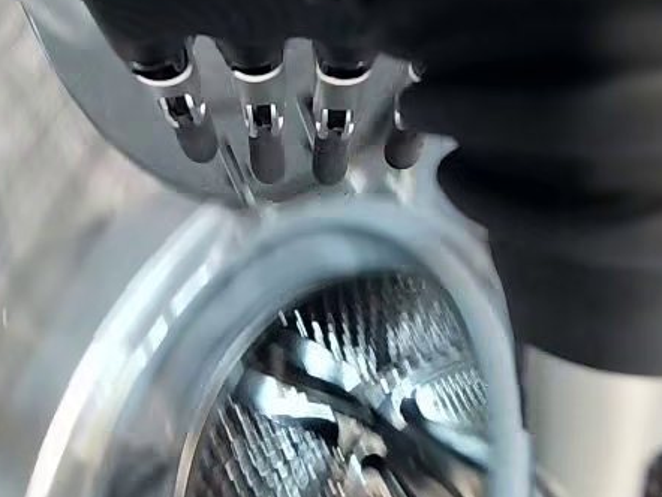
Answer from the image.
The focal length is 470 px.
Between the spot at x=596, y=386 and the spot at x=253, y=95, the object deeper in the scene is the spot at x=253, y=95.
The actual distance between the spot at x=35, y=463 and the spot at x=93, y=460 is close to 0.062 metres.
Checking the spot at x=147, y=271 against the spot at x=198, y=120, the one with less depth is the spot at x=198, y=120.
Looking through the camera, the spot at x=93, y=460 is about 0.397 metres away.
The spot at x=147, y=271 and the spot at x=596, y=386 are 0.446 metres apart.
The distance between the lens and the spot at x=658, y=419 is 0.070 metres.
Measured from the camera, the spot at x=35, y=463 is 0.410 metres away.
